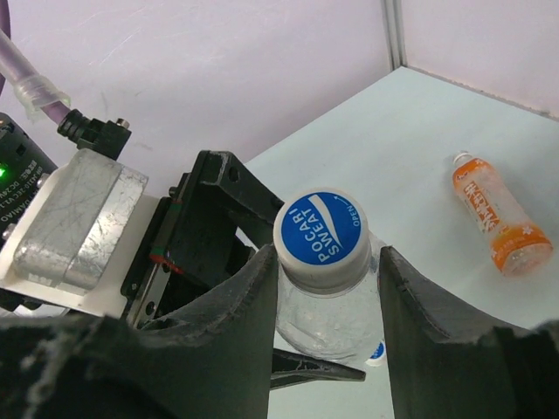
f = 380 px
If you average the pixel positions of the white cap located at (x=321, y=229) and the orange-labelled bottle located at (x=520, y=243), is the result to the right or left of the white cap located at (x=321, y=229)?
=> Right
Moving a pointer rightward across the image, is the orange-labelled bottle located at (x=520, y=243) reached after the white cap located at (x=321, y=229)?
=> Yes
